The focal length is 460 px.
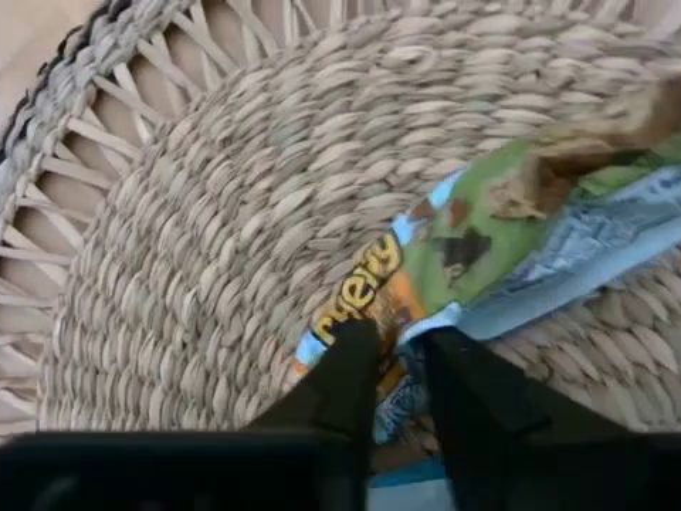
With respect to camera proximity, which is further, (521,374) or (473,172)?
(473,172)

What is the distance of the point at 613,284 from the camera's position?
10.6 centimetres

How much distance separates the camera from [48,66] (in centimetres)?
17.7

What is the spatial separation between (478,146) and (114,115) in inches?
4.85

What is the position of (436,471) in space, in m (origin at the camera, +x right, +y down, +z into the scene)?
(0.024, 0.054, 0.112)

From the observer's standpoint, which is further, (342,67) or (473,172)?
(342,67)

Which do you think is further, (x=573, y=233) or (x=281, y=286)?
(x=281, y=286)

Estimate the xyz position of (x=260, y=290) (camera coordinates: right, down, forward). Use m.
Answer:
(-0.023, 0.010, 0.133)

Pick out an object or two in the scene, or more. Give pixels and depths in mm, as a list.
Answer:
- green-and-orange granola bar [510, 227]: 91 mm
- basket [170, 215]: 146 mm

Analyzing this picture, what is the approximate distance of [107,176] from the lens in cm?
15.7

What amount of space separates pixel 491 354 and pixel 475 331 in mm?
23

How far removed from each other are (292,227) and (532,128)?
0.227ft

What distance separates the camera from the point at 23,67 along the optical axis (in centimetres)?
18.3

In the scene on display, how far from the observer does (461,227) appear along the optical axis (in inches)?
3.82

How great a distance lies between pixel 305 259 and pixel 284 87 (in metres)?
0.053

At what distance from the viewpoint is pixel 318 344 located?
11.9 cm

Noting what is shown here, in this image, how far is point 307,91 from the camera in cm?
13.5

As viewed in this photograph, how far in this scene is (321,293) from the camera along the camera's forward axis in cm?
12.7
